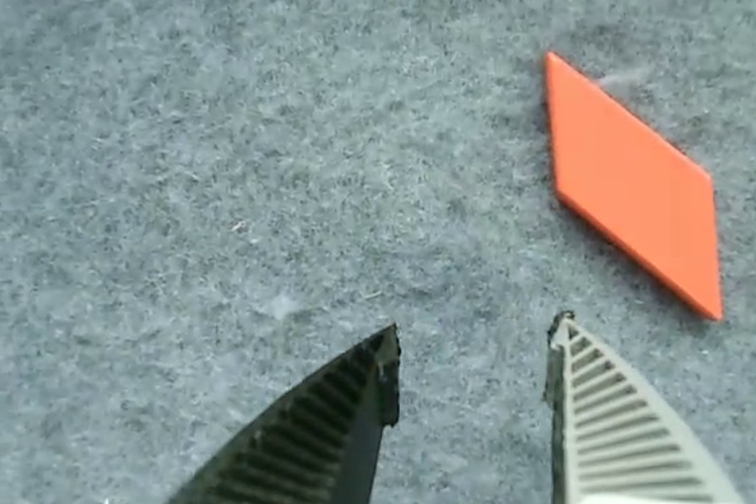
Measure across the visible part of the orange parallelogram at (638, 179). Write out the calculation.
Real span: about 2.6 cm
Edge pixels: (598, 230), (669, 142)
Apparent span = sqrt((669 - 598)^2 + (230 - 142)^2) = 113 px
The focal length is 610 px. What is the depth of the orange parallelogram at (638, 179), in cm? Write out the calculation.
Distance from the camera = focal length * real span / apparent span = 610 * 2.6 / 113 = 14.0 cm
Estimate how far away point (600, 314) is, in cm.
15.2
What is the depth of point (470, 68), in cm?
15.8
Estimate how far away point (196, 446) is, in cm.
16.4
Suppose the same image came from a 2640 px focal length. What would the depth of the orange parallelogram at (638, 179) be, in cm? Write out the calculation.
Distance from the camera = focal length * real span / apparent span = 2640 * 2.6 / 113 = 60.7 cm
